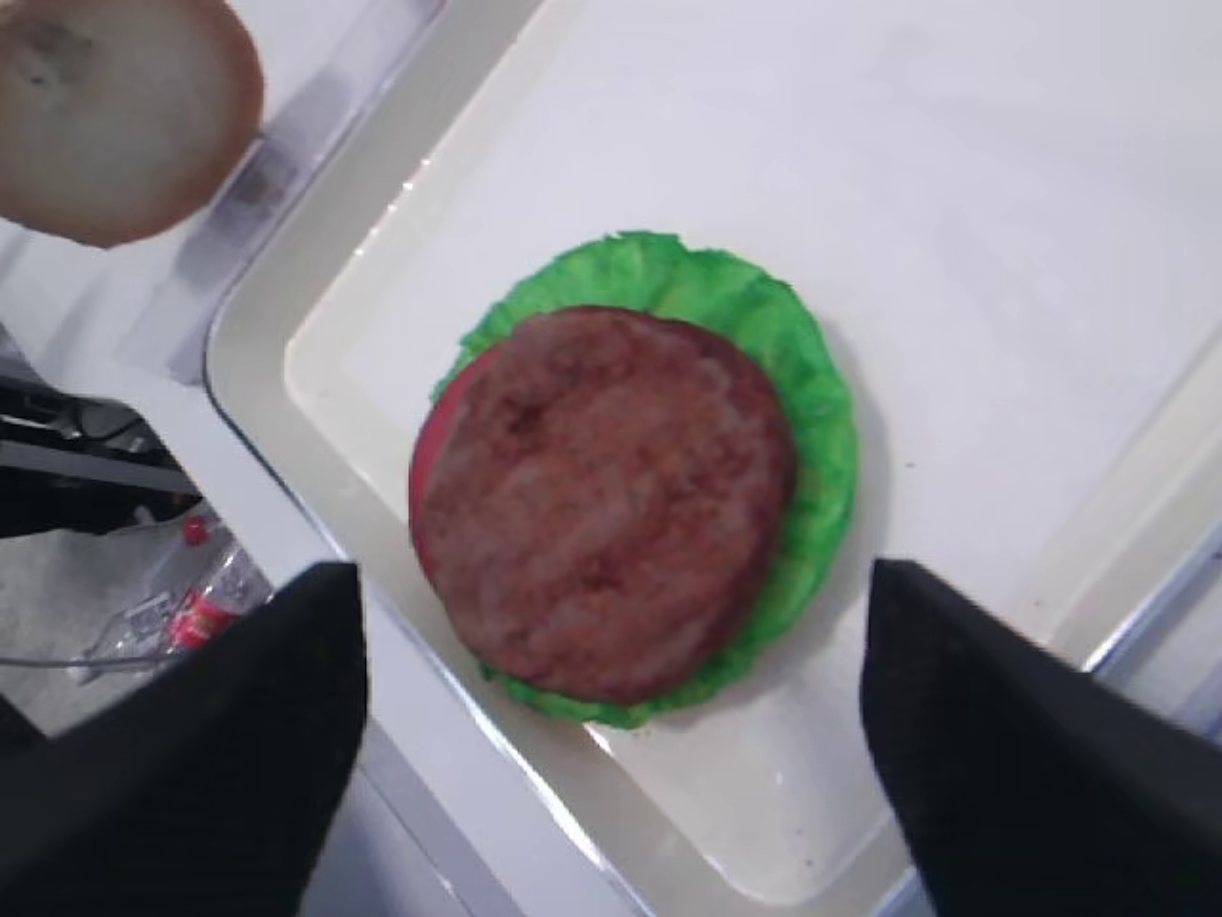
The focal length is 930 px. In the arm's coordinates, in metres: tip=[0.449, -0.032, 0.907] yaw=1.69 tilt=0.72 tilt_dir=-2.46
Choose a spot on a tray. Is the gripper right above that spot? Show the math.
Tray: pixel (978, 182)
Spot straight below the gripper: (793, 626)
Error right in the picture: about 0.044 m
Error up in the picture: about 0.109 m
Picture right, in the arm's axes = (cos(yaw), sin(yaw)) = (cos(1.69), sin(1.69)) = (-0.119, 0.993)
Picture up, in the arm's axes = (-sin(yaw), cos(yaw)) = (-0.993, -0.119)
Move = error right * picture right + error up * picture up = 0.044 * (-0.119, 0.993) + 0.109 * (-0.993, -0.119) = (-0.113, 0.031) m
New position = tip + move = (0.449, -0.032) + (-0.113, 0.031) = (0.336, -0.001) m
Distance to move = sqrt((-0.113)^2 + 0.031^2) = 0.117 m
Lined up (within 0.02 m)? 0.117 >= 0.02, so no
